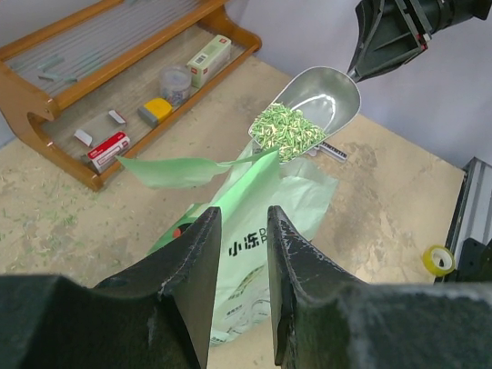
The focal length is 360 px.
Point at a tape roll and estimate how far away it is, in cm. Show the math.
Pixel: (437, 257)
Endpoints: (423, 261), (454, 261)
Size in pixels = 454 - 423 = 31 px
Physical size ≈ 4.8 cm
Depth = focal length × physical size / size in pixels = 360 × 4.8 / 31 = 55.7 cm
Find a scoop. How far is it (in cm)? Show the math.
Pixel: (326, 95)
Endpoints: (293, 79), (341, 127)
Size in pixels = √((341 - 293)² + (127 - 79)²) = 68 px
Physical size ≈ 7.8 cm
Depth = focal length × physical size / size in pixels = 360 × 7.8 / 68 = 41.3 cm
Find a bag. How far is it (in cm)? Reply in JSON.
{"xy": [260, 183], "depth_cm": 28.8}
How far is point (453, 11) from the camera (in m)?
0.45
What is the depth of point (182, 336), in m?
0.07
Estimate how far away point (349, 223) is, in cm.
60.4
